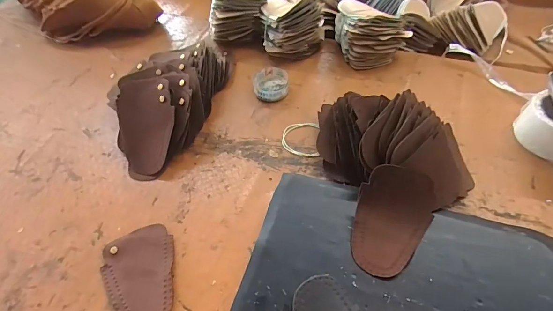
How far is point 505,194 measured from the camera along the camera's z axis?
0.44m

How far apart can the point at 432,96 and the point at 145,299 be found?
54.6 centimetres

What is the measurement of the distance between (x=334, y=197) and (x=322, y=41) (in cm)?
39.1

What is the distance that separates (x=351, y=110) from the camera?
1.425 ft

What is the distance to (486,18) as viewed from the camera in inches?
26.33

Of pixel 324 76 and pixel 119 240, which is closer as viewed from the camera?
pixel 119 240

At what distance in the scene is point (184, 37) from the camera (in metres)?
0.72

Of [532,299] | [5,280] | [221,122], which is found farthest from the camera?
[221,122]

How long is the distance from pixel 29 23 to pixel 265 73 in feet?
2.07

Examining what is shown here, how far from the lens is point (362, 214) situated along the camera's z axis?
0.39m

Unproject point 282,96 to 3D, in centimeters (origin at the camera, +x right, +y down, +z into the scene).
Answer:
(1.1, -10.5, 56.5)

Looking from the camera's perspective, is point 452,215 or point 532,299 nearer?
point 532,299

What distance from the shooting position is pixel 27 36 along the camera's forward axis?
74.7 centimetres

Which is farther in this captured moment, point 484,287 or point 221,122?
point 221,122

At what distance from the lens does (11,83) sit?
644 mm

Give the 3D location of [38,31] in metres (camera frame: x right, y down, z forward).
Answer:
(-0.564, -0.295, 0.751)

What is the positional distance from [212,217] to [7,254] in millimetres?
266

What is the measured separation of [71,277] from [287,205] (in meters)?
0.28

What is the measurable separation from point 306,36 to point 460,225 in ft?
1.41

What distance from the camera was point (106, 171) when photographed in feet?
1.60

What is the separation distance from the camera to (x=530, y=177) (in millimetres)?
450

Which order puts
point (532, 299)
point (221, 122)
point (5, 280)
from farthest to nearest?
point (221, 122), point (5, 280), point (532, 299)

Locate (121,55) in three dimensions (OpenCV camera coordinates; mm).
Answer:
(-338, -218, 689)
